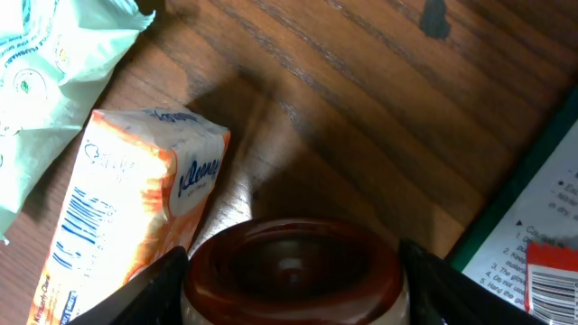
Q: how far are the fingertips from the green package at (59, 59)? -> Around 10.4 cm.
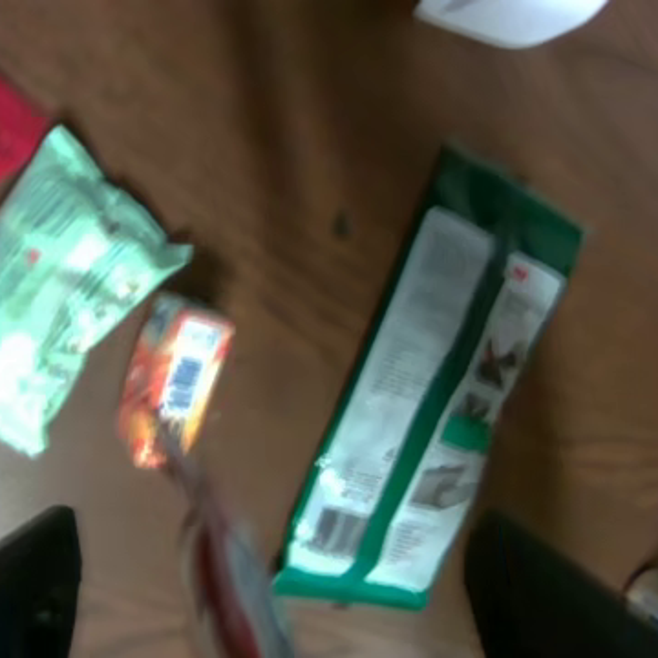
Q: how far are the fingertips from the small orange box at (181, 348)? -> Around 17.6 cm.
